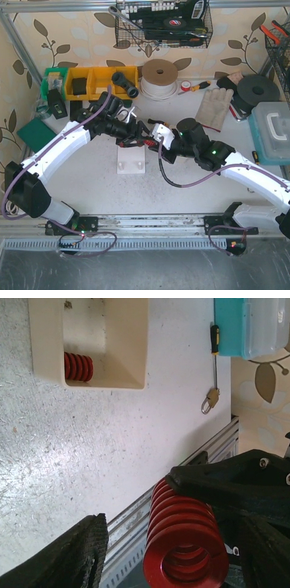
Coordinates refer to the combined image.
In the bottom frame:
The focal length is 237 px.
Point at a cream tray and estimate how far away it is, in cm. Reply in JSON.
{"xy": [127, 343], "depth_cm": 29.1}
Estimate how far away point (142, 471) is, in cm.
42.7
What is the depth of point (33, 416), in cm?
26.0
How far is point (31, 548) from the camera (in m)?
0.285
